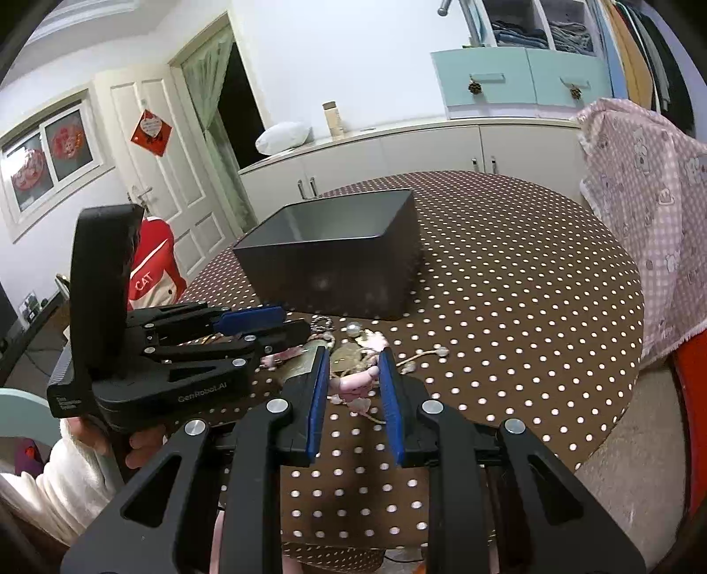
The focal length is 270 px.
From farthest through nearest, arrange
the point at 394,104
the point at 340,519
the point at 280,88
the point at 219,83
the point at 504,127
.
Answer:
the point at 219,83 > the point at 280,88 > the point at 394,104 > the point at 504,127 > the point at 340,519

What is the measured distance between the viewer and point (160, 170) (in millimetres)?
1448

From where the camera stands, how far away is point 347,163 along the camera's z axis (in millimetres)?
1024

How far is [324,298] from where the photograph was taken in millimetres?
211

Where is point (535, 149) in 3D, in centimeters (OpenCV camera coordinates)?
(63.5, -48.3, 70.1)

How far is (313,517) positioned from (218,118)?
2.789 meters

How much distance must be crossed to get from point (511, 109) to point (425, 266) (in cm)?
95.7

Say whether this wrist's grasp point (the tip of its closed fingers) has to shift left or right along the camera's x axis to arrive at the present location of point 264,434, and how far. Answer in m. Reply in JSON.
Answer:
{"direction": "left", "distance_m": 0.025}

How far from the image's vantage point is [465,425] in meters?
0.066

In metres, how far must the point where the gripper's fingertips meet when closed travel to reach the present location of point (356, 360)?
0.036

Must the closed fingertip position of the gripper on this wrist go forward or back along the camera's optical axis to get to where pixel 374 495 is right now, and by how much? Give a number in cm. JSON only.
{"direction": "back", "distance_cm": 2.6}

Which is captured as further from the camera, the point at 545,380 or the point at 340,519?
the point at 545,380

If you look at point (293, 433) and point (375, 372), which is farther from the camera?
point (375, 372)

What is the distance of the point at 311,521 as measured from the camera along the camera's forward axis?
0.315 ft

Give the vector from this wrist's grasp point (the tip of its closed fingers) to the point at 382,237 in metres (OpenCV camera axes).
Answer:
(0.017, -0.067, 0.032)

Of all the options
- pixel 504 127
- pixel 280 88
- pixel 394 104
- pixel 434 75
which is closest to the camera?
pixel 504 127

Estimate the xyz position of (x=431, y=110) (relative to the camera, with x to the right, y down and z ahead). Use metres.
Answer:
(0.391, -0.891, 1.115)

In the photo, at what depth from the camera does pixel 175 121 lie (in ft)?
4.941

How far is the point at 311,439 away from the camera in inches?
2.69

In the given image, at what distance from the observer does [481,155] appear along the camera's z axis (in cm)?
80.6

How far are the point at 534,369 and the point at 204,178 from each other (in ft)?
7.953

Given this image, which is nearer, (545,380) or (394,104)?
(545,380)

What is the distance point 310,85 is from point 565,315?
1.638 m

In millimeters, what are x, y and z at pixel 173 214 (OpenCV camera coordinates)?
(-1283, -531, 1614)

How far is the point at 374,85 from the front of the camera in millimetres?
1125

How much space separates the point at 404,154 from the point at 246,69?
1.315 meters

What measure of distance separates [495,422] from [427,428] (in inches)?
2.87
